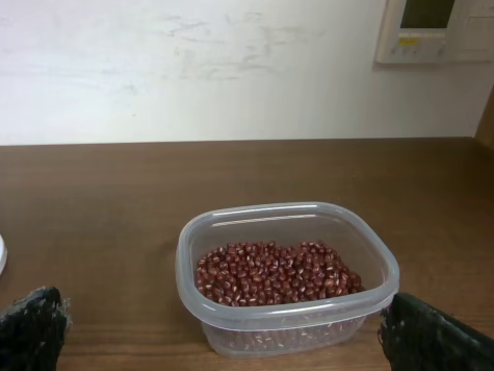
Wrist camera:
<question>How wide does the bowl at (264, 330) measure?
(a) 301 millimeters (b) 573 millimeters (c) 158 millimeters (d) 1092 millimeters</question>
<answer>(c) 158 millimeters</answer>
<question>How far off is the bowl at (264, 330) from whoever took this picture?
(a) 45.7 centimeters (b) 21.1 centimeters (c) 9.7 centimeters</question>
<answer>(b) 21.1 centimeters</answer>
